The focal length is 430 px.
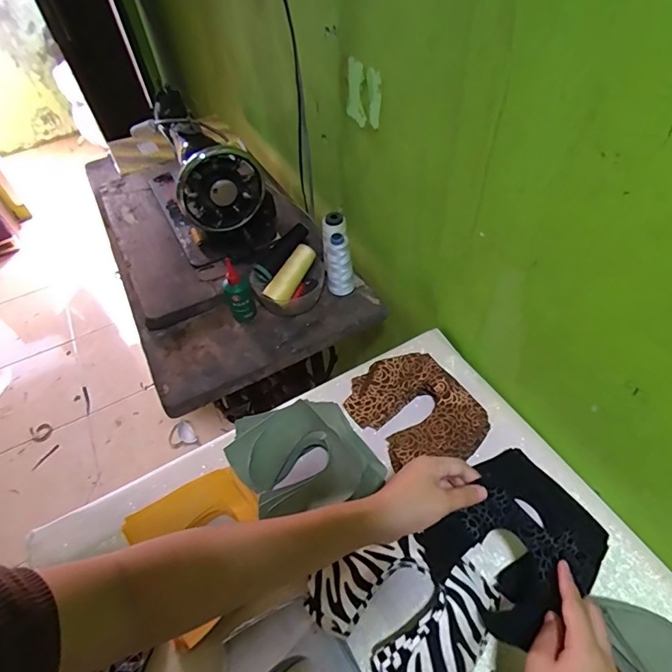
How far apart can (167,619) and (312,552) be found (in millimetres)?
114

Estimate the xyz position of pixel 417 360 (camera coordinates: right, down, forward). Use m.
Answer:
(0.114, 0.035, 0.604)

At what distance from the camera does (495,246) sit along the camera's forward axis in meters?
0.497

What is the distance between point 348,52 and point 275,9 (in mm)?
297

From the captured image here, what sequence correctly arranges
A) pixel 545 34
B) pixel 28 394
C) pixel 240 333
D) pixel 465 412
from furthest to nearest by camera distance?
pixel 28 394, pixel 240 333, pixel 465 412, pixel 545 34

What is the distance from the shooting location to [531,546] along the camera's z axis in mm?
406

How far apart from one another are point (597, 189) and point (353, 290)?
17.24 inches

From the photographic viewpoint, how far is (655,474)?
427 millimetres

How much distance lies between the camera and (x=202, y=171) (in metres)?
0.642

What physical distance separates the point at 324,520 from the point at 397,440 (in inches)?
8.33

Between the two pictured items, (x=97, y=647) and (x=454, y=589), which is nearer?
(x=97, y=647)

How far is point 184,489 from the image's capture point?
0.529 metres

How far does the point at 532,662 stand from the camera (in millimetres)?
329

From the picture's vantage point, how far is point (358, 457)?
0.501m

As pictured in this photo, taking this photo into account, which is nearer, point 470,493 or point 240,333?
point 470,493

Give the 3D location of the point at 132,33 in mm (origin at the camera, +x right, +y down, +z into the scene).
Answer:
(-910, -1354, 1913)

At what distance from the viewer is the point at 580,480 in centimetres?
52.8

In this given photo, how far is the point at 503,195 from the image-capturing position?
0.454 meters

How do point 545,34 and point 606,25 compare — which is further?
point 545,34

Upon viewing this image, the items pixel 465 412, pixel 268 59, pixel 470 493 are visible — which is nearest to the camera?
pixel 470 493

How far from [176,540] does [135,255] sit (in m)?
0.640

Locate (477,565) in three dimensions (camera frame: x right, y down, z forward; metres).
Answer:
(0.157, 0.254, 0.478)

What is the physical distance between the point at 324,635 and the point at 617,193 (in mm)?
483
